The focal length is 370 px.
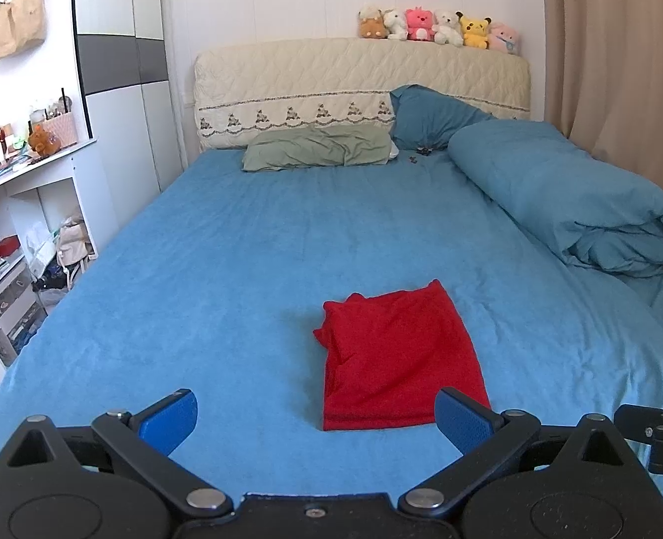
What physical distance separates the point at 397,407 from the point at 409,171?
108.1 cm

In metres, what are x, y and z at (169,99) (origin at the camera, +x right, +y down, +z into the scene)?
(-0.854, -0.943, 1.704)

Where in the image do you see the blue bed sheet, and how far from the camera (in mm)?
[220, 280], 734 mm

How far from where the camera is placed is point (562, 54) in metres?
1.018

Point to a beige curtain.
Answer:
(642,62)

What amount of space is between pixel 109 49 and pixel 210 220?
0.898m

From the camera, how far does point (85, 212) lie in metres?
1.004

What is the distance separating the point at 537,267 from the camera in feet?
2.401

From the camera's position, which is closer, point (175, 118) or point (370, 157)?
point (370, 157)

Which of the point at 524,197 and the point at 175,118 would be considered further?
the point at 175,118

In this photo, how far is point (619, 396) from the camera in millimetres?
415

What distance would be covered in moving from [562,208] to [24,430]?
0.931m

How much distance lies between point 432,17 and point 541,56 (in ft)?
1.960

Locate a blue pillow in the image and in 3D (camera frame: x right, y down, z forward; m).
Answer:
[428, 116], at (0.459, -0.727, 1.600)

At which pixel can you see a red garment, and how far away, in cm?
[399,354], 51.3 cm

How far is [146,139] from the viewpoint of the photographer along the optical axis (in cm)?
149.6

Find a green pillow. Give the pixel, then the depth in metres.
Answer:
(320,149), 1.451 metres

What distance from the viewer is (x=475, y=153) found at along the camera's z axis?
117.4 centimetres

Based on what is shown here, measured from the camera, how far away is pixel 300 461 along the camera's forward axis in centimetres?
38.4

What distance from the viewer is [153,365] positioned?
0.519 m

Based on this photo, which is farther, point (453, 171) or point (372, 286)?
point (453, 171)

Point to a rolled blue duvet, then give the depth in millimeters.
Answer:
[573,201], 721 millimeters

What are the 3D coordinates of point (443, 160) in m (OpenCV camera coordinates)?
(0.471, -0.466, 1.460)
